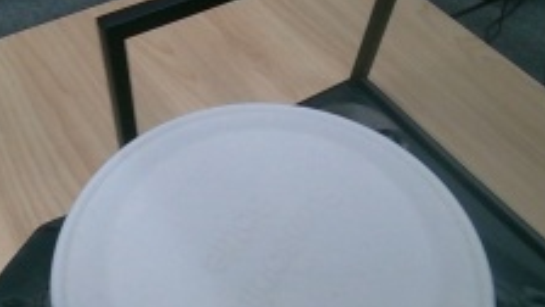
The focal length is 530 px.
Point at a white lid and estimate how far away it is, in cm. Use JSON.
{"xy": [273, 291], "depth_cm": 7.5}
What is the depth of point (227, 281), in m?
0.076
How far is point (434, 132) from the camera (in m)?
0.385
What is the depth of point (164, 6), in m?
0.247
